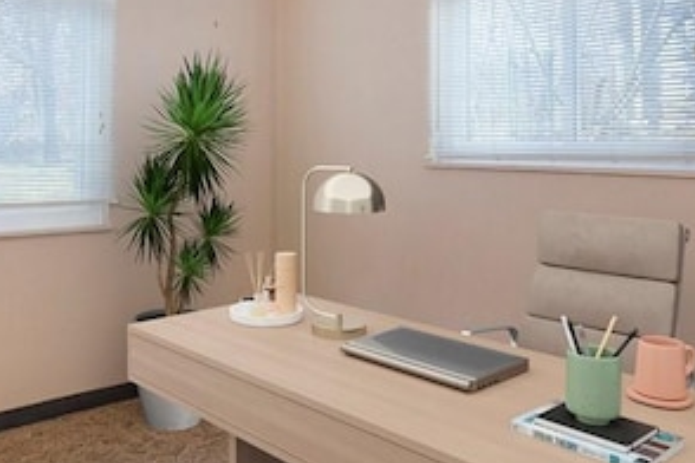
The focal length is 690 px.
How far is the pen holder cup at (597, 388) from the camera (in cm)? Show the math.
Opposite edges: (593, 355), (593, 425)
Real span ≈ 13.2 cm
Span in pixels = 425 - 355 = 70 px
Distance = focal length * real span / span in pixels = 690 * 13.2 / 70 = 130.1 cm
